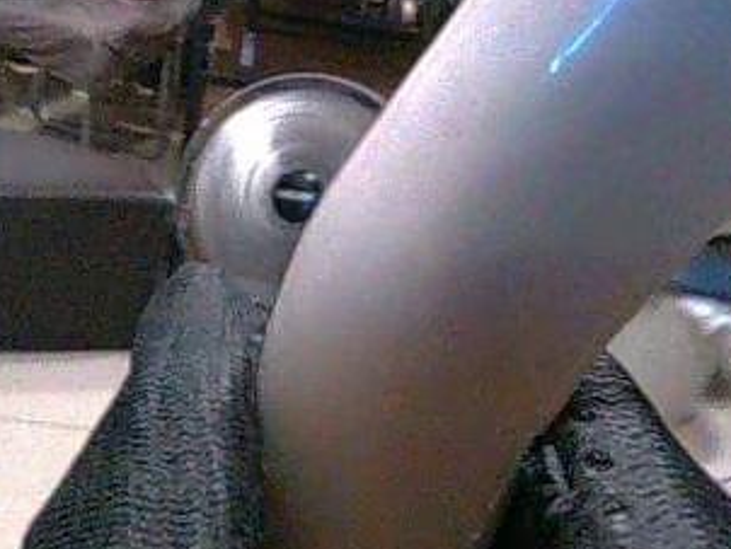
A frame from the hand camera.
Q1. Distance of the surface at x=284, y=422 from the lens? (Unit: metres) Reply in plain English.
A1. From the lens, the surface at x=284, y=422 is about 0.070 metres away.

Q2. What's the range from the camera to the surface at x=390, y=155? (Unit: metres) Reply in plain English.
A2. From where the picture was taken, the surface at x=390, y=155 is about 0.068 metres away.

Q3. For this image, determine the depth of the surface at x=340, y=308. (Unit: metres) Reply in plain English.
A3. The range from the camera to the surface at x=340, y=308 is 0.067 metres.

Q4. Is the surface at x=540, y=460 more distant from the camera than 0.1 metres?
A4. no

